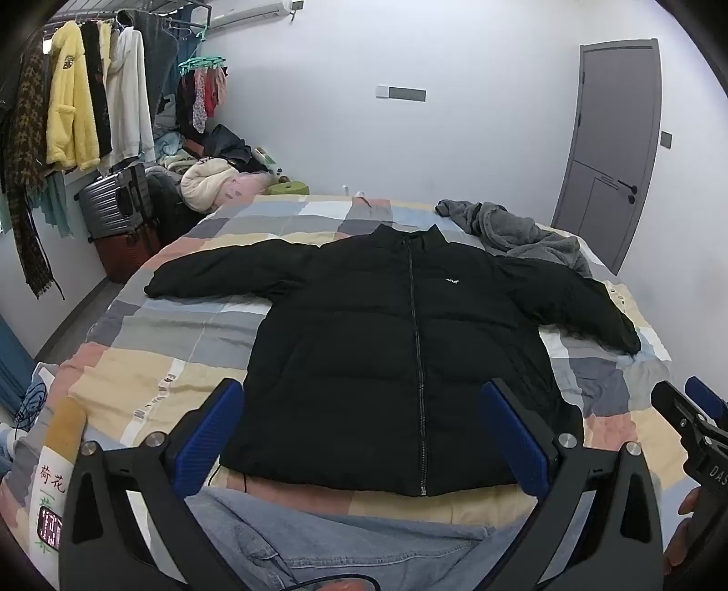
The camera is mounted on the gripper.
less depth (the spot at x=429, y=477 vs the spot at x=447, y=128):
the spot at x=429, y=477
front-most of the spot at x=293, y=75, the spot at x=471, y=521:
the spot at x=471, y=521
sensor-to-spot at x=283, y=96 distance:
5ft
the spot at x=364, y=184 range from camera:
6ft
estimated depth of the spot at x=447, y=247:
2ft
